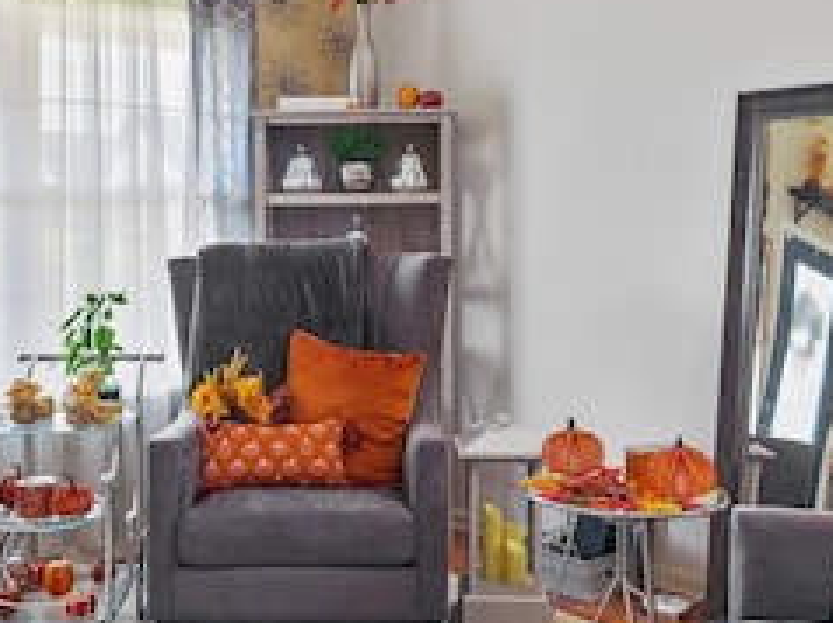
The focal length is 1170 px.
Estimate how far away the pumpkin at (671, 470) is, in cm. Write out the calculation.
Edges: (625, 473), (716, 473)
Actual size ≈ 20.3 cm
Size in pixels = 716 - 625 = 91 px
Distance = focal length × actual size / size in pixels = 1170 × 20.3 / 91 = 261.0 cm
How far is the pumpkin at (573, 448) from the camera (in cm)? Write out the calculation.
Edges: (540, 449), (605, 448)
Actual size ≈ 15.3 cm
Size in pixels = √((605 - 540)² + (449 - 448)²) = 65 px
Distance = focal length × actual size / size in pixels = 1170 × 15.3 / 65 = 275.4 cm
